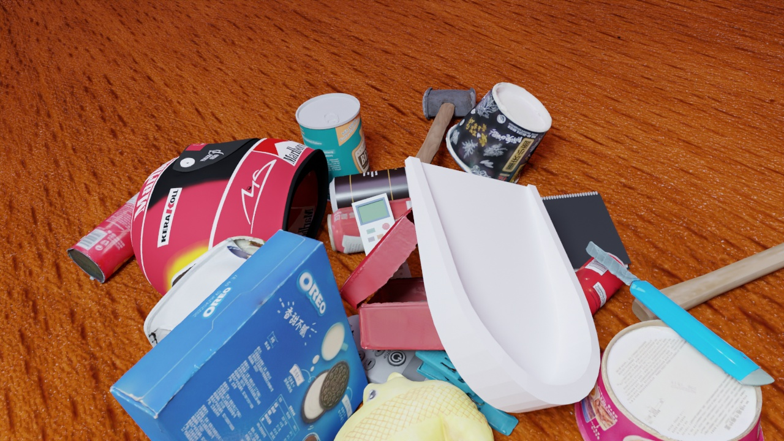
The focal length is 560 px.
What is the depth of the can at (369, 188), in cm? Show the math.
Endpoints: (329, 195), (406, 180)
Real size ≈ 12.0 cm
Size in the image = sqrt((406 - 329)^2 + (195 - 180)^2) = 78 px
Depth = focal length * real size / size in the image = 560 * 12.0 / 78 = 86.2 cm
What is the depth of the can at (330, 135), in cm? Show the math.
Endpoints: (323, 94), (342, 176)
Real size ≈ 13.5 cm
Size in the image = sqrt((342 - 323)^2 + (176 - 94)^2) = 84 px
Depth = focal length * real size / size in the image = 560 * 13.5 / 84 = 90.0 cm
